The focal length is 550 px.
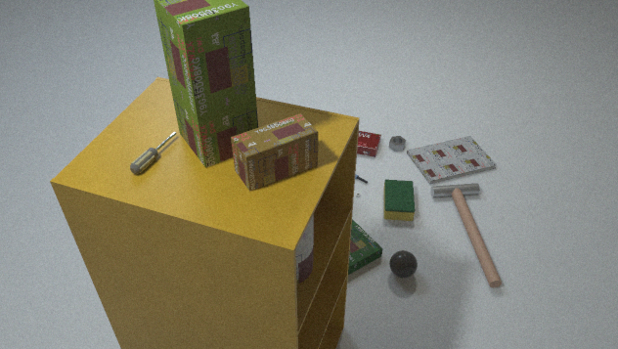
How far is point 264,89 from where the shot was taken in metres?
1.694

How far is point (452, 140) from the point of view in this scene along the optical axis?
58.51 inches

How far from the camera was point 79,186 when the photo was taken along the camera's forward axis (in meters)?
0.643

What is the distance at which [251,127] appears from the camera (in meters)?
0.671

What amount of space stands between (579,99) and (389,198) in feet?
2.462

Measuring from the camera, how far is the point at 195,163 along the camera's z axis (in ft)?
2.211

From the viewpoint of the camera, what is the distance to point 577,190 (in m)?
1.361

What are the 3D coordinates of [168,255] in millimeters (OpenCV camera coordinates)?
(-169, 98, 663)

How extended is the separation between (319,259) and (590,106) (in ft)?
3.940

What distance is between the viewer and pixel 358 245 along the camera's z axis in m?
1.192

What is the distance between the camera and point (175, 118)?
0.744m

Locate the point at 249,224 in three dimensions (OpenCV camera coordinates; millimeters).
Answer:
(-64, 54, 599)

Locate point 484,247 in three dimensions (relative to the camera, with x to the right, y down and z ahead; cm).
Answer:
(37.2, 15.5, 119.2)

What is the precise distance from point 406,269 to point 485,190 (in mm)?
363

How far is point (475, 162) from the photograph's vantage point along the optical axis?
4.652 ft
